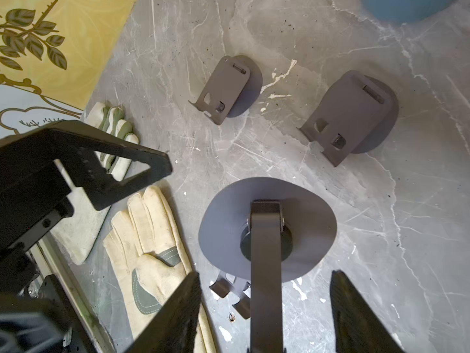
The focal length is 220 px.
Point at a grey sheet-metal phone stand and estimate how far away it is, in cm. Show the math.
Location: (350, 122)
Edge pixels: (327, 91), (379, 144)
Apparent size = √((379 - 327)² + (144 - 91)²) = 74 px
True size ≈ 7.7 cm
Depth = focal length · true size / apparent size = 220 · 7.7 / 74 = 22.9 cm
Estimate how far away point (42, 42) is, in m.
0.416
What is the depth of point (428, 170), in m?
0.215
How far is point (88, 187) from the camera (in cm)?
15.4
